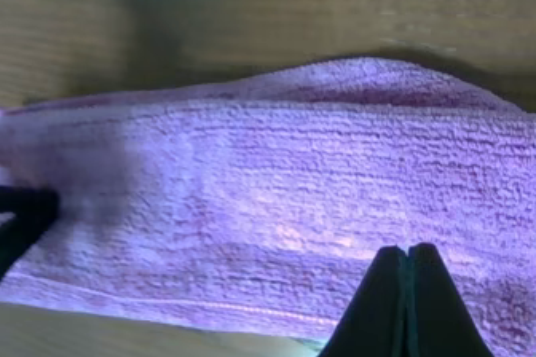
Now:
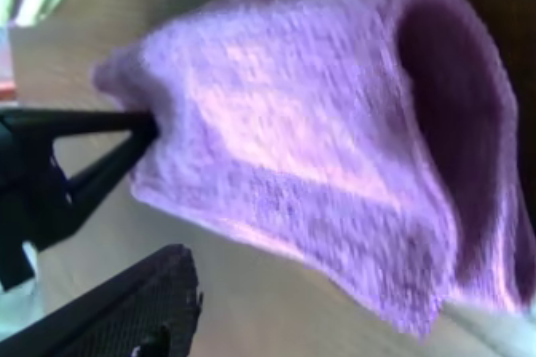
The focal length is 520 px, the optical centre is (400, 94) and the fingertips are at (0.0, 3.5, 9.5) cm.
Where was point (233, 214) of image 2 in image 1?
[234, 297]
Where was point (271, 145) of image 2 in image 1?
[327, 228]
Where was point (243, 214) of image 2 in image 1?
[253, 296]
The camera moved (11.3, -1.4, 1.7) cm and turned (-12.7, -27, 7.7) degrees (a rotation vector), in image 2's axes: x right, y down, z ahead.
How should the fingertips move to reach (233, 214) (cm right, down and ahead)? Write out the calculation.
Match in image 1: (234, 297)
Lens distortion: small
Corrected for the turn = (234, 297) rotated by (12.7, 27, -7.7) degrees = (506, 171)
Parallax in x = 506 - 233 = 273 px
Pixels from centre = 506 - 400 = 106 px
Depth = (focal length * move right - pixels from centre * move ahead) / parallax = (520 * 11.3 - 106 * 1.7) / 273 = (5876 - 180.2) / 273 = 5695.8 / 273 = 20.9 cm
Right of the camera = (x - centre x) * depth / focal length = (233 - 400) * 20.9 / 520 = -6.7 cm
Down from the camera = (y - centre y) * depth / focal length = (214 - 94) * 20.9 / 520 = 4.8 cm
Offset = (right, down, depth) - fingertips = (-6.7, 4.8, 20.9) - (0.0, 3.5, 9.5) = (-6.7, 1.3, 11.4) cm
Is that point where the fingertips would close? no
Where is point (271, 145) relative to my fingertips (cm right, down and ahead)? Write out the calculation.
Match in image 1: (327, 228)
Lens distortion: small
Corrected for the turn = (327, 228) rotated by (12.7, 27, -7.7) degrees = (589, 104)
Parallax in x = 589 - 271 = 318 px
Pixels from centre = 589 - 400 = 189 px
Depth = (focal length * move right - pixels from centre * move ahead) / parallax = (520 * 11.3 - 189 * 1.7) / 318 = (5876 - 321.3) / 318 = 5554.7 / 318 = 17.5 cm
Right of the camera = (x - centre x) * depth / focal length = (271 - 400) * 17.5 / 520 = -4.3 cm
Down from the camera = (y - centre y) * depth / focal length = (145 - 94) * 17.5 / 520 = 1.7 cm
Offset = (right, down, depth) - fingertips = (-4.3, 1.7, 17.5) - (0.0, 3.5, 9.5) = (-4.3, -1.8, 8.0) cm
Is that point where the fingertips would close? no
